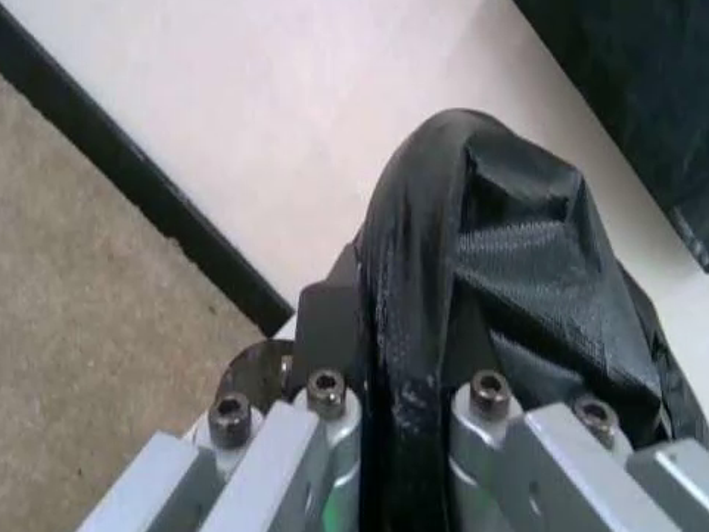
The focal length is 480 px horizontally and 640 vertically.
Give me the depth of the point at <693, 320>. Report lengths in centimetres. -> 52.0
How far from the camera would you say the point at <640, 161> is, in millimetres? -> 430
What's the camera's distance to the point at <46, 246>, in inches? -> 18.2
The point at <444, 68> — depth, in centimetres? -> 46.5
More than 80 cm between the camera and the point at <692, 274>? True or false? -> False
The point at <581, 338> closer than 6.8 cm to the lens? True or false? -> False
